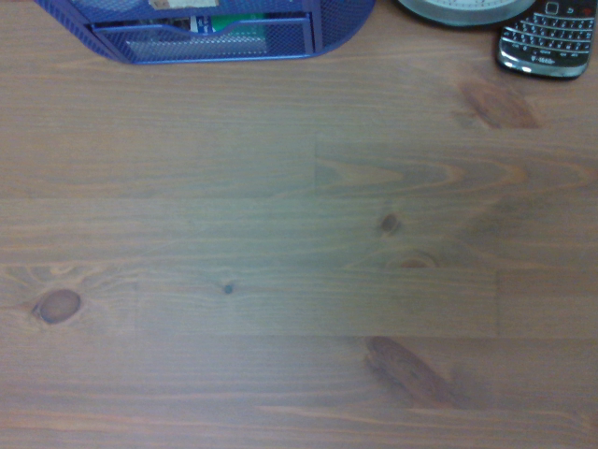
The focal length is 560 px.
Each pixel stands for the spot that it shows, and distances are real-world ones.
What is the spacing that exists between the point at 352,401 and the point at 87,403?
17.5 cm

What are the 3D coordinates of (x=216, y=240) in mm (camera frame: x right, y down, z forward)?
(-56, 14, 379)

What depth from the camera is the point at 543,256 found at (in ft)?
1.213

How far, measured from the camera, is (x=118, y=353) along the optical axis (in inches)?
14.87

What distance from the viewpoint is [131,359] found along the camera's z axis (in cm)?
37.7

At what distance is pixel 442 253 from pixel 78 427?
0.266 m

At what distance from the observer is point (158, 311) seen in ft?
1.240

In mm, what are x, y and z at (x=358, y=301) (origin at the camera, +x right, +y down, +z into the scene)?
(38, 54, 373)

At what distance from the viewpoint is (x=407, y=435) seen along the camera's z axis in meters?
0.367

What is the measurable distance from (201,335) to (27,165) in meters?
0.165

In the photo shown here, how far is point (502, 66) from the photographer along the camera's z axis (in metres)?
0.378

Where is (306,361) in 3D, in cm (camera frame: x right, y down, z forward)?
(0.4, 9.3, 37.2)

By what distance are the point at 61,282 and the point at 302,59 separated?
0.221 m

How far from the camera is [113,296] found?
14.96 inches

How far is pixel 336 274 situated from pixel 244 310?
66mm

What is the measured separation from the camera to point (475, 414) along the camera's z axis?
1.202ft

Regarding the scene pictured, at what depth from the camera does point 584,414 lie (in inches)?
14.32

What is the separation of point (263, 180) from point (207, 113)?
0.059 meters
